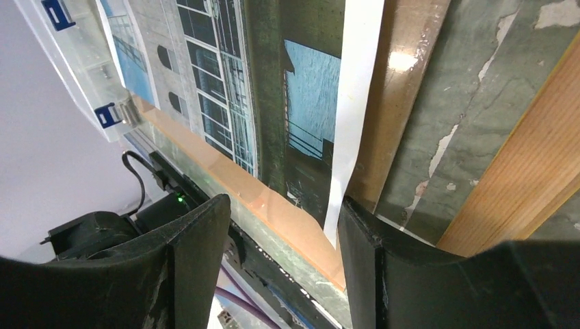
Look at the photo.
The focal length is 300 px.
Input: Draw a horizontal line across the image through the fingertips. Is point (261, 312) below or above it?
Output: In the image, point (261, 312) is below the fingertips.
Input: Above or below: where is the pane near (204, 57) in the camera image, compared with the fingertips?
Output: In the camera image, the pane near (204, 57) is above the fingertips.
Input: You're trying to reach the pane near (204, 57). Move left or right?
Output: Left, judging by the image.
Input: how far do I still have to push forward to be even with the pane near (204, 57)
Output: Estimated 9.0 centimetres.
